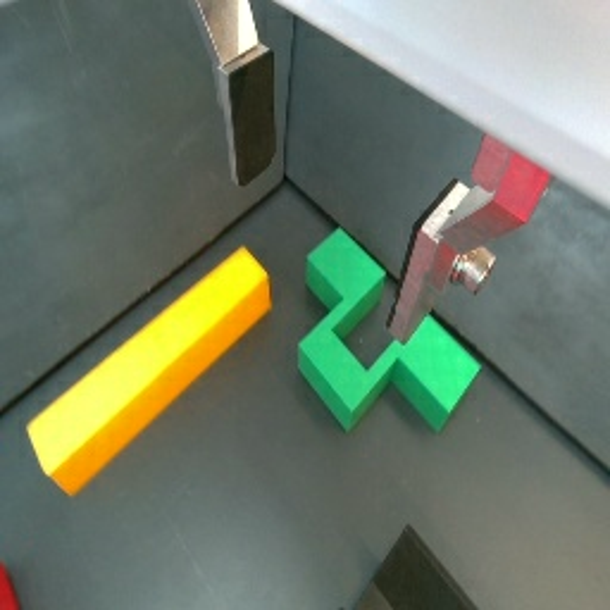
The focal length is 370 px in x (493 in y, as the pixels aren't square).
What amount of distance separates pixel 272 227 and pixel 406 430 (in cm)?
21.3

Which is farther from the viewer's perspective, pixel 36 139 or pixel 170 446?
pixel 170 446

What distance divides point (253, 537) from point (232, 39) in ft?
0.779

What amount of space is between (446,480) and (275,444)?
135 millimetres

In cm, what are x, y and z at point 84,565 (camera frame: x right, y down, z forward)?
(-14.9, 13.6, 25.9)

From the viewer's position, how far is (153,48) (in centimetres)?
27.0

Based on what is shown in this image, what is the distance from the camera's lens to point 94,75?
24.9 cm

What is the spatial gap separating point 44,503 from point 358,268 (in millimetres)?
291

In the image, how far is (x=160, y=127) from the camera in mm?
304

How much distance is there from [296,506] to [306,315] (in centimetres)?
13.3

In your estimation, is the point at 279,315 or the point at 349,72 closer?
the point at 349,72

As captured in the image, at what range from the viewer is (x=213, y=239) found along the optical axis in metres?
0.404

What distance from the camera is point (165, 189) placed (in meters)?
0.334

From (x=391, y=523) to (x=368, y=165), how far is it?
231 mm

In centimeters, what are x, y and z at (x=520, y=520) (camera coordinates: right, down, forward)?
(16.6, 11.9, 27.4)

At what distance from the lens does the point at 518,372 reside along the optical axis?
1.040 feet

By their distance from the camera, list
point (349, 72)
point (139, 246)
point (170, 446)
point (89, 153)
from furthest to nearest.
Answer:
point (139, 246) → point (349, 72) → point (170, 446) → point (89, 153)

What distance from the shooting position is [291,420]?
1.016 ft

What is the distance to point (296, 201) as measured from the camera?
17.10 inches

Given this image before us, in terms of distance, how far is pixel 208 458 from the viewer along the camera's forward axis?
0.294m

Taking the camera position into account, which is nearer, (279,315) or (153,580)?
(153,580)

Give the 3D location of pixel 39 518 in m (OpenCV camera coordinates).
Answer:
(-0.191, 0.117, 0.273)

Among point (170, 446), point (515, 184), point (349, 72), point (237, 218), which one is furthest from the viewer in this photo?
point (237, 218)
